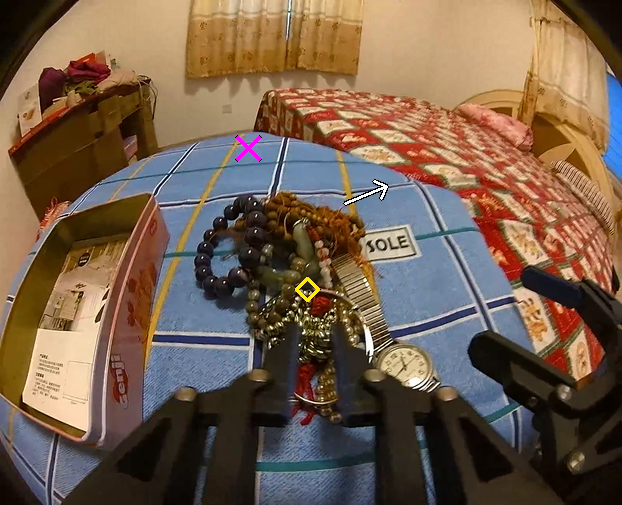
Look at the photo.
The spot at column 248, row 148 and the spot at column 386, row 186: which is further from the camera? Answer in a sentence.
Seen from the camera, of the spot at column 248, row 148 and the spot at column 386, row 186 the further one is the spot at column 248, row 148.
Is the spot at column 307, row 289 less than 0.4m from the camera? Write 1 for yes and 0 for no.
1
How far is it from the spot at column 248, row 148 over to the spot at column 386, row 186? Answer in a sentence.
As the crow flies, the spot at column 248, row 148 to the spot at column 386, row 186 is 0.211m.
